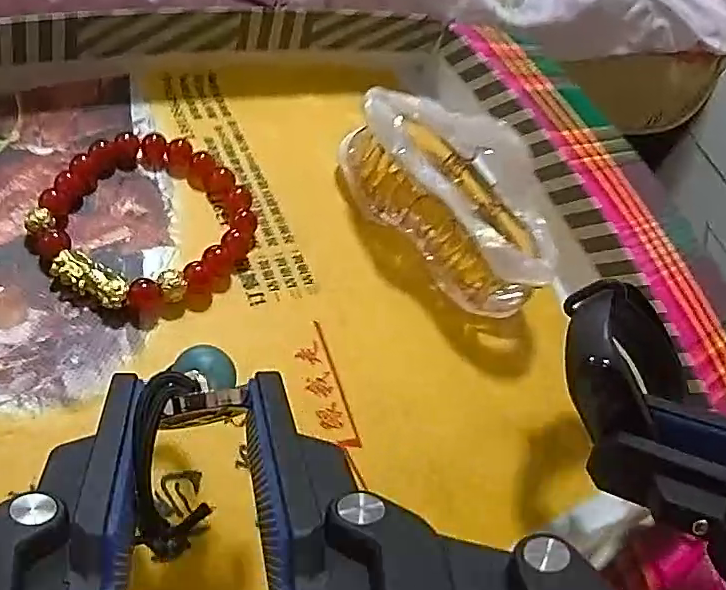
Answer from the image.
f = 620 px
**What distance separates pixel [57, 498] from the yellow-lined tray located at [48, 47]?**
18.6 centimetres.

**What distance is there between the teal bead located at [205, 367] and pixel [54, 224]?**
8.3 centimetres.

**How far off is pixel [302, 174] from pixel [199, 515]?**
13.2 centimetres.

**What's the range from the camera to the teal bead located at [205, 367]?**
12.8 centimetres.

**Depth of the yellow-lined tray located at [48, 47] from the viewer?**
19.5 centimetres.

